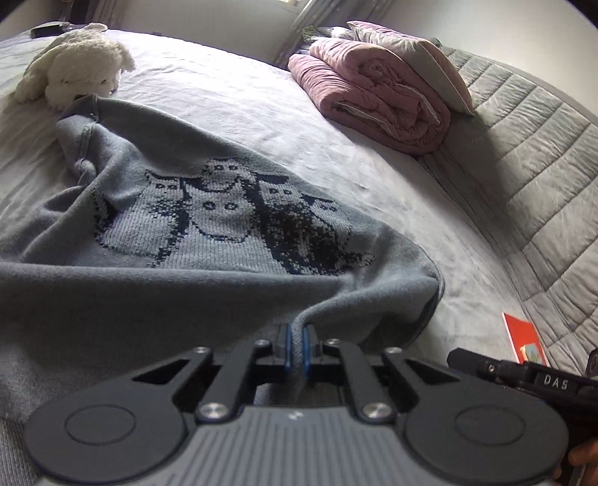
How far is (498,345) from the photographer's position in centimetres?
36.4

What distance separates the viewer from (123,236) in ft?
0.632

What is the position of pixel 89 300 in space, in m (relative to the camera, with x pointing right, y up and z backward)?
(-0.124, -0.022, -0.135)

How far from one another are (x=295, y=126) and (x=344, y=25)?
1.998 m

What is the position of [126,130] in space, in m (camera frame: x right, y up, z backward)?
(-0.203, 0.161, -0.265)

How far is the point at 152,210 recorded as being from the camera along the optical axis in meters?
0.229

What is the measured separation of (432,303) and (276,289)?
138 mm

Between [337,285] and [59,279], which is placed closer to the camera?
[59,279]

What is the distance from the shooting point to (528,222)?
584 mm

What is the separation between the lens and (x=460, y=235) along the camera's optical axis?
1.966ft

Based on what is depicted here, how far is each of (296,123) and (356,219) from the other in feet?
1.210

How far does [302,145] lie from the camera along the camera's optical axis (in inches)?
19.60

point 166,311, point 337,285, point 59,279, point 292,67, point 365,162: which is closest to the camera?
point 59,279

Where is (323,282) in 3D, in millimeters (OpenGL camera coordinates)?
(25, -17, -244)

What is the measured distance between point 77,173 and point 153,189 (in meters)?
0.083

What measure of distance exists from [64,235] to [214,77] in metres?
0.674

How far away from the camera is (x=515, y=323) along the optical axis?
0.451 metres

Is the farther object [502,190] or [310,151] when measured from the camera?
[502,190]

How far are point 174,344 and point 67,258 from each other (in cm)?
10.5

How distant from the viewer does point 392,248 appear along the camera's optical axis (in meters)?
0.326

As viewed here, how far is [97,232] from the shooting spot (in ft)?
0.601

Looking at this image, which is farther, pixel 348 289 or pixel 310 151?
pixel 310 151

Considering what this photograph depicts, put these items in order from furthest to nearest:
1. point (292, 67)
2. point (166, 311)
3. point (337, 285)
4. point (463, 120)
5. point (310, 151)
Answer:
point (292, 67)
point (463, 120)
point (310, 151)
point (337, 285)
point (166, 311)
